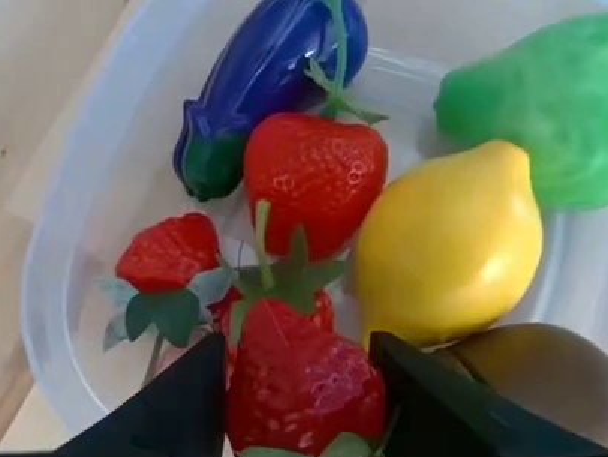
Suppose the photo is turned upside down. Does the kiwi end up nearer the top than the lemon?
yes
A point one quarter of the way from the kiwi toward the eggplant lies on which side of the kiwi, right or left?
left
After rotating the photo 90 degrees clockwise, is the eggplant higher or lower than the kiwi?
higher
